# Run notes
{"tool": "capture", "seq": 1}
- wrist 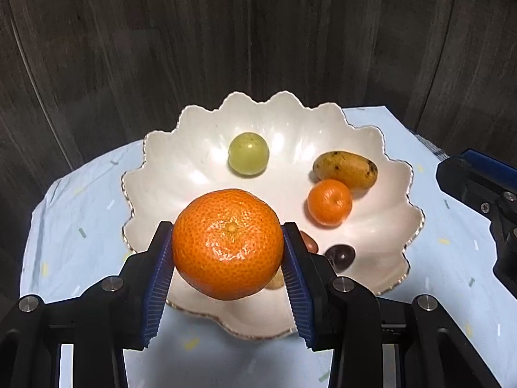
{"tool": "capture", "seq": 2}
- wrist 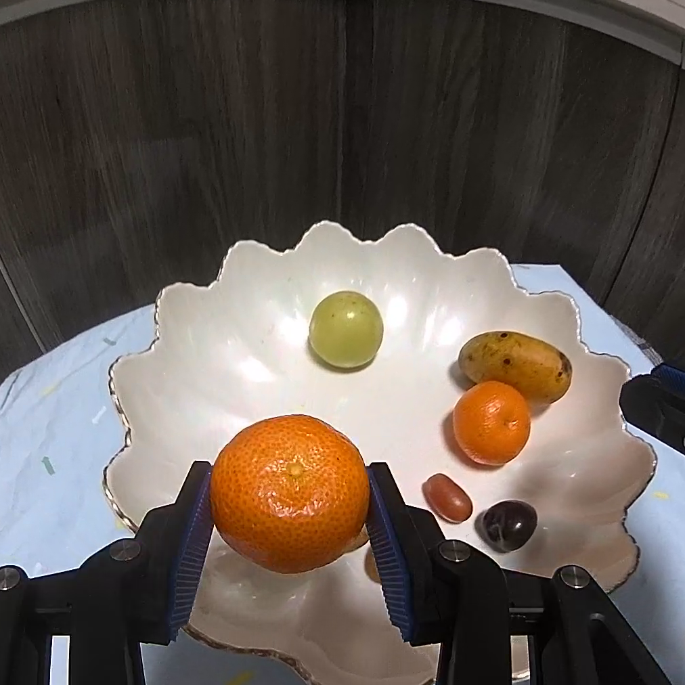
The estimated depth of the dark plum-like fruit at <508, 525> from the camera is 172 mm.
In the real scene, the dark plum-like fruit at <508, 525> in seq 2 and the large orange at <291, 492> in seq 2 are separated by 139 mm, point to point.
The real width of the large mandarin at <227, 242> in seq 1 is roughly 41 mm.
